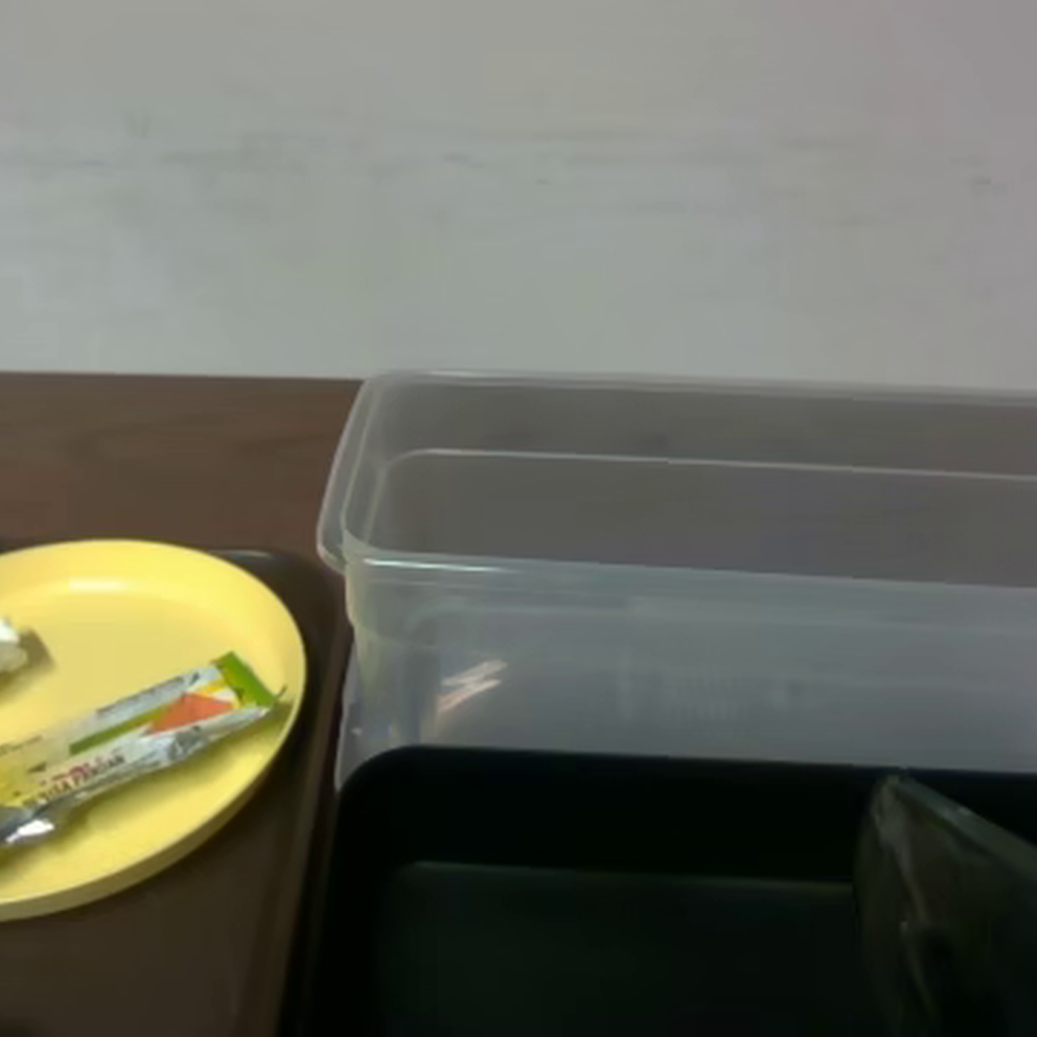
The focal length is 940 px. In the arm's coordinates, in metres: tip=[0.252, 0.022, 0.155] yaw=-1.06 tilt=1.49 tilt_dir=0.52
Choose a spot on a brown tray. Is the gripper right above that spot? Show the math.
Brown tray: at (165, 960)
Going straight down, the gripper lands: below the image
Gap right in the image ≈ -0.072 m
Gap up in the image ≈ 0.103 m
Image right, in the arm's axes = (cos(yaw), sin(yaw)) = (cos(-1.06), sin(-1.06)) = (0.489, -0.872)
Image up, in the arm's axes = (-sin(yaw), cos(yaw)) = (0.872, 0.489)
Move = gap right × image right + gap up × image up = -0.072 × (0.489, -0.872) + 0.103 × (0.872, 0.489) = (0.055, 0.113) m
Target = tip + move = (0.252, 0.022) + (0.055, 0.113) = (0.307, 0.135) m
Distance to move = √(0.055² + 0.113²) = 0.126 m
Lined up (within 0.02 m)? 0.126 ≥ 0.02, so no
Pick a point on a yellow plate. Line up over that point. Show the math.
Yellow plate: at (133, 609)
Going straight down, the gripper lands: below the image
Gap right in the image ≈ -0.116 m
Gap up in the image ≈ 0.258 m
Image right, in the arm's axes = (cos(yaw), sin(yaw)) = (cos(-1.06), sin(-1.06)) = (0.489, -0.872)
Image up, in the arm's axes = (-sin(yaw), cos(yaw)) = (0.872, 0.489)
Move = gap right × image right + gap up × image up = -0.116 × (0.489, -0.872) + 0.258 × (0.872, 0.489) = (0.168, 0.227) m
Target = tip + move = (0.252, 0.022) + (0.168, 0.227) = (0.420, 0.249) m
Distance to move = √(0.168² + 0.227²) = 0.282 m
Lined up before the move (within 0.02 m)? 0.282 ≥ 0.02, so no
